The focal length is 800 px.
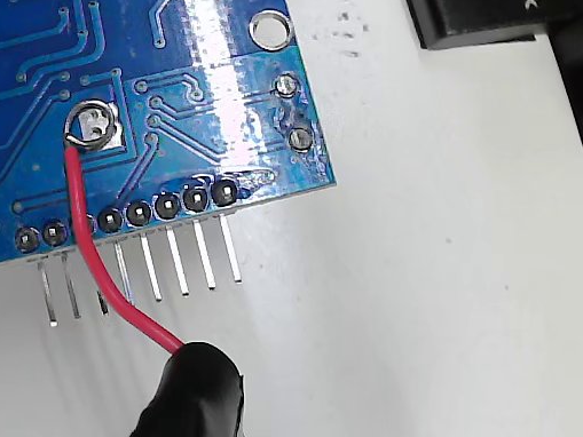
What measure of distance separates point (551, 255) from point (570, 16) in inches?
3.00

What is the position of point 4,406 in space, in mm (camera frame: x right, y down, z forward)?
(-76, 50, 190)

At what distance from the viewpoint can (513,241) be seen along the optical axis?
23.0cm

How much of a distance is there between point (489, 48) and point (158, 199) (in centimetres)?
14.2

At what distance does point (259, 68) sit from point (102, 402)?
10.2 centimetres

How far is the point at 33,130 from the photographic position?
13.4cm

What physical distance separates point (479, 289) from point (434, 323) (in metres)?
0.02

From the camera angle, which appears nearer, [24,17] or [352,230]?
[24,17]

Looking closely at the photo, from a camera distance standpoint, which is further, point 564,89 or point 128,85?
point 564,89

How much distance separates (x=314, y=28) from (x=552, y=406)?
0.14 metres

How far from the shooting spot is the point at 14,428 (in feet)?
0.62

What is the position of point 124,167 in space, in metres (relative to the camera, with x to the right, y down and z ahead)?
(-0.029, -0.009, 0.136)

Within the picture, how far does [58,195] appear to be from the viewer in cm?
13.4

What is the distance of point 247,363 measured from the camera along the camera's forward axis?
20.9 cm

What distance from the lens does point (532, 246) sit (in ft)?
0.76

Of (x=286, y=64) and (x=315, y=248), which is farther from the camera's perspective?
(x=315, y=248)

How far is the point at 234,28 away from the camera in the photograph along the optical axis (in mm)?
143

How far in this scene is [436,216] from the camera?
22.6 centimetres

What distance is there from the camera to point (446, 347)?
0.724 ft

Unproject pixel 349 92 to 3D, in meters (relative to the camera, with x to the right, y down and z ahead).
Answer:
(0.017, -0.036, 0.226)
